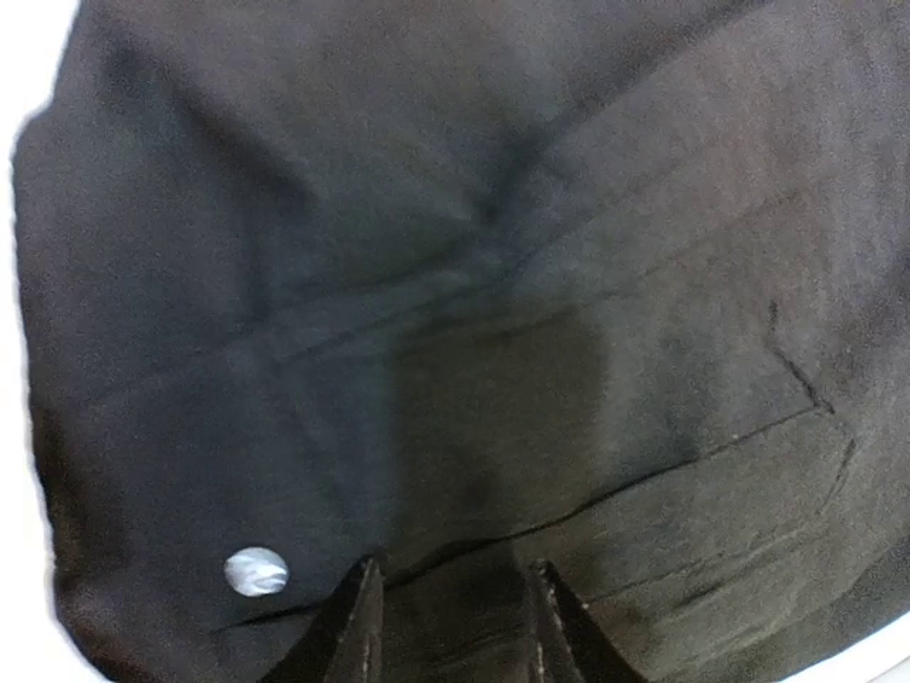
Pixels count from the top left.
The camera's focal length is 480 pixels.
> Someone wants to drag the white button at pixel (258, 572) to the black cloth at pixel (469, 290). Do they drag it right or left in the picture?
Right.
> Regarding the picture, is the white button at pixel (258, 572) down or up from the black cloth at pixel (469, 290)?
Down.
